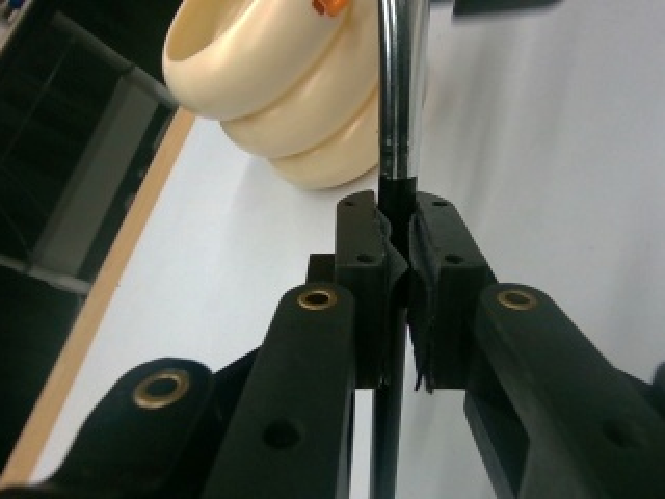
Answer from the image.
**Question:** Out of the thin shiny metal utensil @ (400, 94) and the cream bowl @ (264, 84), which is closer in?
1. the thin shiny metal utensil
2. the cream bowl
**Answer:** 1.

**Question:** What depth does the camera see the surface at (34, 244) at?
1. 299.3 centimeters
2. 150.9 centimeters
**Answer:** 2.

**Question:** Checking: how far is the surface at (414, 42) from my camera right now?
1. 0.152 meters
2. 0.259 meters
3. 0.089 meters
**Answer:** 3.

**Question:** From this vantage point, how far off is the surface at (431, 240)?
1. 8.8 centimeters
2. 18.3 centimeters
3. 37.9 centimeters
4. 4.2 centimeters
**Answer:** 1.

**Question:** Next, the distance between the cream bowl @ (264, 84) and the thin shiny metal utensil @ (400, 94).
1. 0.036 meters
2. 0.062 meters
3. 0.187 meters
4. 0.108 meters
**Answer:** 4.

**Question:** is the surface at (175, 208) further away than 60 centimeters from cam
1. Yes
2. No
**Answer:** 2.

